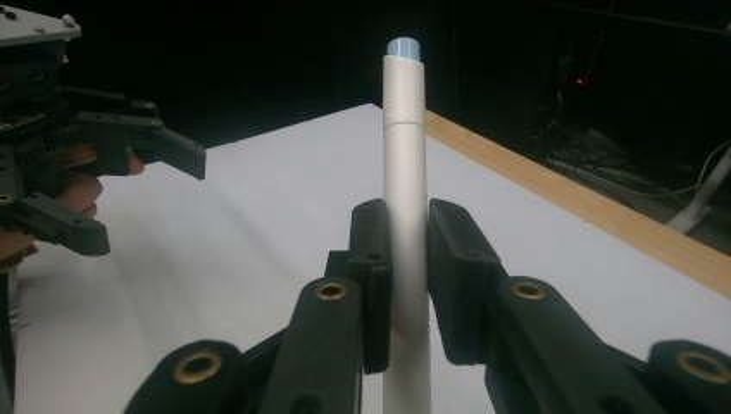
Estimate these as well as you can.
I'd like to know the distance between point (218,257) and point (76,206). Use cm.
12.6cm
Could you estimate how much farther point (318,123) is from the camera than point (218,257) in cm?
23.8cm
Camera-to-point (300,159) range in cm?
50.3cm
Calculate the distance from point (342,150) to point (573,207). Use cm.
30.8cm
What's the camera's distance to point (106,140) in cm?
24.5cm
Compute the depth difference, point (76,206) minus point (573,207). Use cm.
-21.0cm
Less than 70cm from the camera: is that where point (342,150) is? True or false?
true
